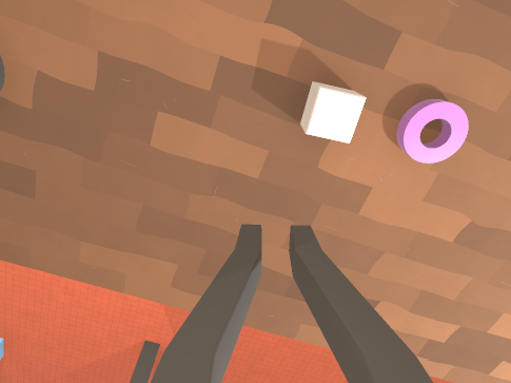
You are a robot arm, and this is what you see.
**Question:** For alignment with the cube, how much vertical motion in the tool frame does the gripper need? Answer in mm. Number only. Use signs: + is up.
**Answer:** 28

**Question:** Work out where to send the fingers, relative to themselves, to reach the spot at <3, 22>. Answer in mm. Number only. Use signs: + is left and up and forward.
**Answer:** (266, 107, 224)

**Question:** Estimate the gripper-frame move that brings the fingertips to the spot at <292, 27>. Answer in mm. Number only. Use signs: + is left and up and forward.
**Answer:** (-24, 102, 225)

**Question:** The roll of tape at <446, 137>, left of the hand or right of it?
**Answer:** right

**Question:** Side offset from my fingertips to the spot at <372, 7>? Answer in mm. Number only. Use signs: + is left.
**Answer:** -100

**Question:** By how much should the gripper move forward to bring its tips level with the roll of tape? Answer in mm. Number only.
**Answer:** 212

